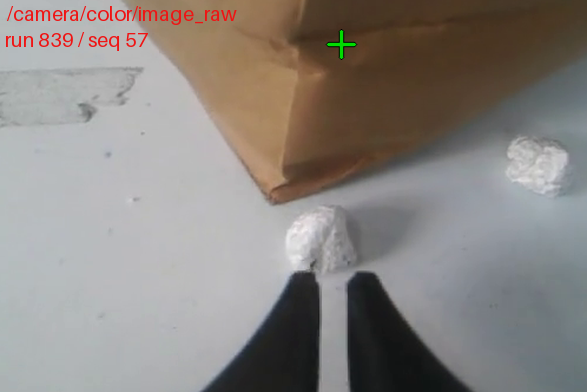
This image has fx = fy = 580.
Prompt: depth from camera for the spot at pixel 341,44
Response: 11.2 cm

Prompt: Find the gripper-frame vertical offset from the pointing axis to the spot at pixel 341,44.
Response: Up by 5.3 cm

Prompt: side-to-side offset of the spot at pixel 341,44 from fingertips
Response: Right by 0.1 cm

